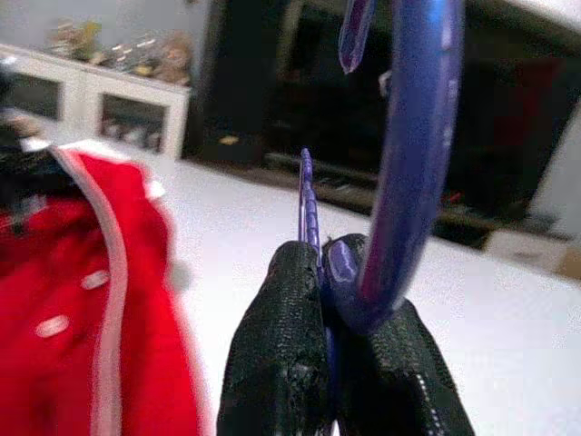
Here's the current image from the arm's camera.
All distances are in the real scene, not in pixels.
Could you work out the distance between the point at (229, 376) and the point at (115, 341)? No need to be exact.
182 millimeters
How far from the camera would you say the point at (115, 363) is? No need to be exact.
204 millimeters
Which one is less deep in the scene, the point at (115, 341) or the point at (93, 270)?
the point at (115, 341)
